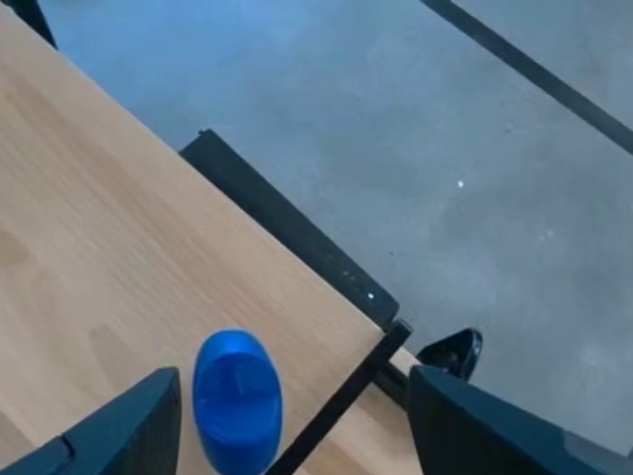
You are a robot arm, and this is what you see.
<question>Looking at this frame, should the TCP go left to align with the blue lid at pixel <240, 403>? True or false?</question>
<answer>True</answer>
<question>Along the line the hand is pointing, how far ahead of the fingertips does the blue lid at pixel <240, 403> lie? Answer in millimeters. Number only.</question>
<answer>109</answer>
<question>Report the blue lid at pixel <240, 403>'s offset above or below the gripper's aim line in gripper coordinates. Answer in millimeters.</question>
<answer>down: 71</answer>
